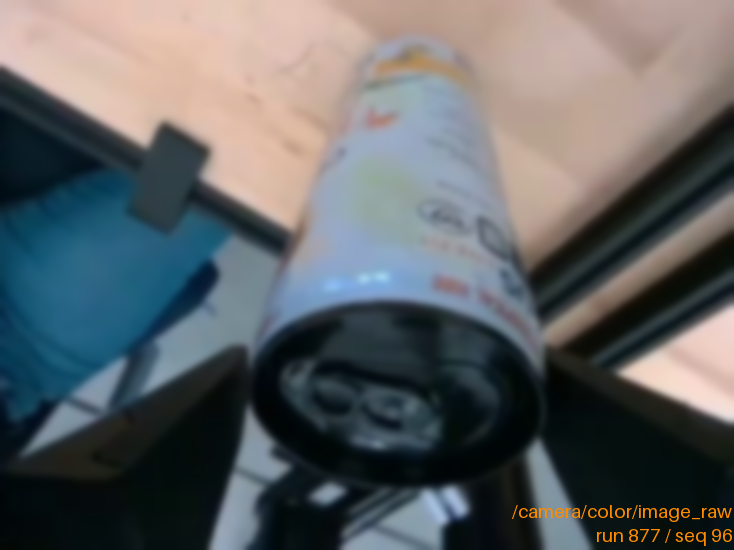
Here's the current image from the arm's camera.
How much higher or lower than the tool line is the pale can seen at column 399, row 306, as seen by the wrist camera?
It's 2.1 cm up.
